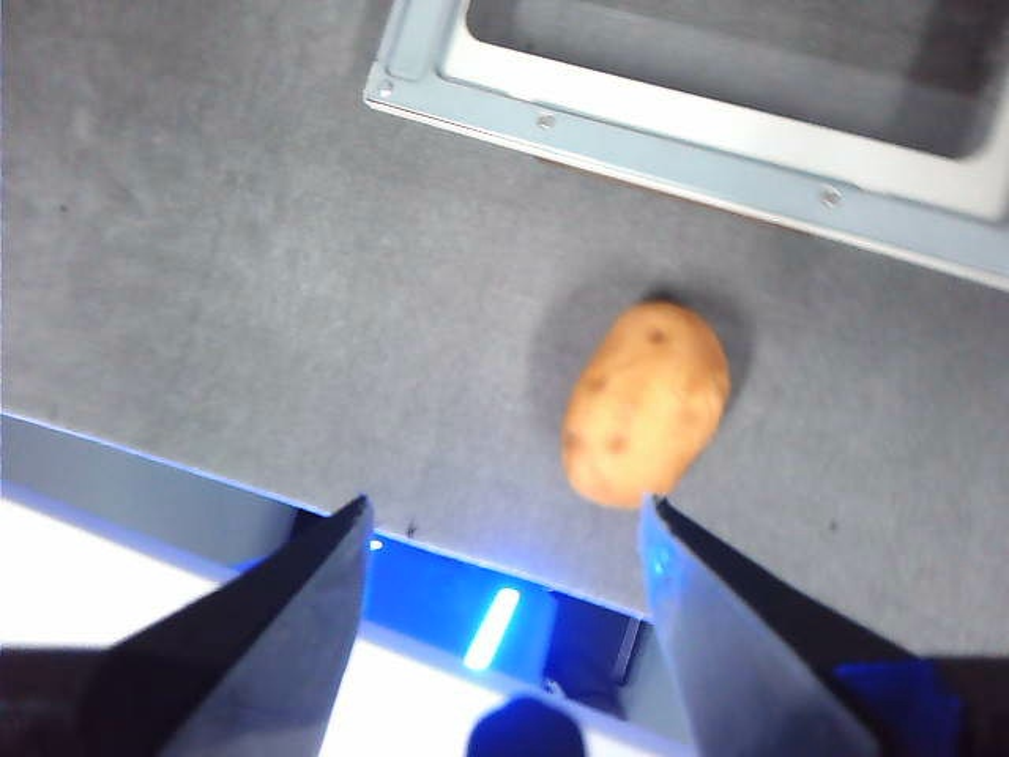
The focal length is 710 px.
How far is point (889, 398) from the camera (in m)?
0.33
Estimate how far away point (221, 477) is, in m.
0.39
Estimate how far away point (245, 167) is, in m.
0.38
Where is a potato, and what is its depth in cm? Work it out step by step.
Position in the image: (650, 395)
Opposite edges: (587, 497), (701, 319)
Size in the image = √((701 − 587)² + (497 − 319)²) = 211 px
Real size ≈ 9.1 cm
Distance from the camera = focal length × real size / size in the image = 710 × 9.1 / 211 = 30.6 cm
